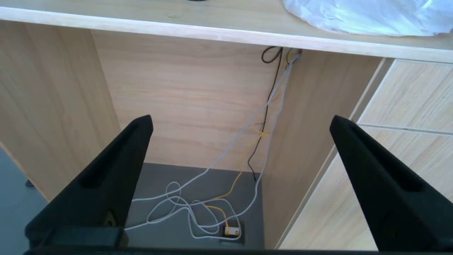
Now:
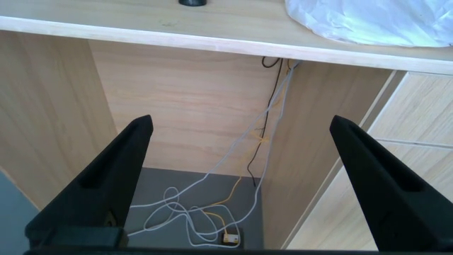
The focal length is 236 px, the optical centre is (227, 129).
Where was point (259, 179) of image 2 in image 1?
[259, 174]
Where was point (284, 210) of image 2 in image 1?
[284, 200]
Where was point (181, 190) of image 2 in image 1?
[182, 184]
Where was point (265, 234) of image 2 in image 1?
[265, 227]
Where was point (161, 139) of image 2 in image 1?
[164, 134]
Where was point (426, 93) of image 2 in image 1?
[413, 79]
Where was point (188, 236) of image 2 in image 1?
[190, 228]
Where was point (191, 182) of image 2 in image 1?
[192, 177]
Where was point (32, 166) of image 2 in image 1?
[41, 157]
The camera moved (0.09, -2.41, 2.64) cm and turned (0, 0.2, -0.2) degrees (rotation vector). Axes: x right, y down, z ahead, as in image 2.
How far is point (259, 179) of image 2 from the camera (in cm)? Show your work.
Same point in image 1: (259, 174)
Lens distortion: small
With the camera's turn undone = (259, 174) rotated by (0, -0.2, 0.2) degrees = (258, 174)
Shift in y = 174 - 179 = -5 px, too small to triangulate
Depth: about 129.8 cm
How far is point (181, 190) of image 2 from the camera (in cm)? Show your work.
Same point in image 1: (182, 184)
Lens distortion: small
With the camera's turn undone = (182, 184) rotated by (0, -0.2, 0.2) degrees = (181, 184)
Shift in y = 184 - 190 = -6 px, too small to triangulate
Depth: about 124.0 cm
